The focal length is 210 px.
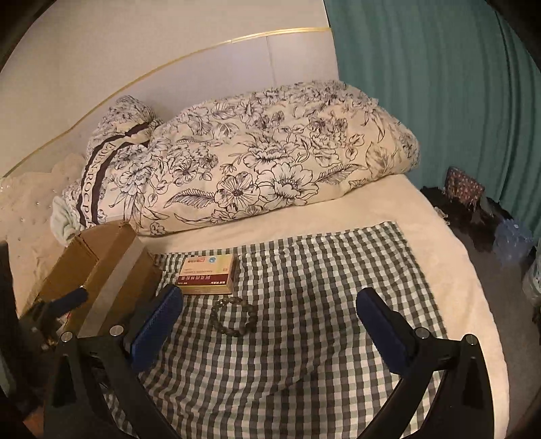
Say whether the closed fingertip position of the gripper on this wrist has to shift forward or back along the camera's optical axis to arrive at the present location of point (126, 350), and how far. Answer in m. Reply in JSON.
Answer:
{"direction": "back", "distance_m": 0.075}

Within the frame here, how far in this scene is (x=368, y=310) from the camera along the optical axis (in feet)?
0.312

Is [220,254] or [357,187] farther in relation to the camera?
[357,187]

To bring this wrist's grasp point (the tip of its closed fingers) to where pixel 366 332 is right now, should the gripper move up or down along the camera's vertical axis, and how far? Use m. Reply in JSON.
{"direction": "down", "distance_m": 0.102}

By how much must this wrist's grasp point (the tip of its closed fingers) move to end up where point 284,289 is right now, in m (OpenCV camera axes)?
(0.023, 0.065, 0.197)

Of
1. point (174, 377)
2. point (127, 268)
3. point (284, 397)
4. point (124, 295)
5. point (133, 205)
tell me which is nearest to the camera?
point (284, 397)

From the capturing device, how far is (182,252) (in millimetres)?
453

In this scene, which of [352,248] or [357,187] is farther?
[357,187]

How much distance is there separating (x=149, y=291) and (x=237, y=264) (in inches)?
7.46

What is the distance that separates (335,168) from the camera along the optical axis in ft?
1.517

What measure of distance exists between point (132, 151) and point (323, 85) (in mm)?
673

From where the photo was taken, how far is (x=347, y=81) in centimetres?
85.0

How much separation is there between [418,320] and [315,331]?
0.151 metres

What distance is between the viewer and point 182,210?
46.7 cm

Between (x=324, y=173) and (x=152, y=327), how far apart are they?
456mm

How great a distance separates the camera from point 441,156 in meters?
1.065

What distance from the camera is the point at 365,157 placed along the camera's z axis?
0.456 metres

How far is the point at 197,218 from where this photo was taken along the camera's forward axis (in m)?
0.476

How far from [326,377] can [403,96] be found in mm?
1349

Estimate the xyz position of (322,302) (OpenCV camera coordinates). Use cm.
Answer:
(7.8, 11.3, 29.2)

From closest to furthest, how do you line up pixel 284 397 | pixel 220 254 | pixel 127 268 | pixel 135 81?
pixel 284 397
pixel 127 268
pixel 220 254
pixel 135 81

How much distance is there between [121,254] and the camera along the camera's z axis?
0.294m

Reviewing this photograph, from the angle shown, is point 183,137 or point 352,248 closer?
point 352,248

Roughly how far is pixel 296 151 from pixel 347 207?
6.97 inches

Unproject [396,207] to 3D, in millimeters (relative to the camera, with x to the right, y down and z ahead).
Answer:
(287, -44, 413)

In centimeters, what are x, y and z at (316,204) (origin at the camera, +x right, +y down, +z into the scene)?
(11.1, -5.3, 49.0)

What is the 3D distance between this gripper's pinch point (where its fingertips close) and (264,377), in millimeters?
188
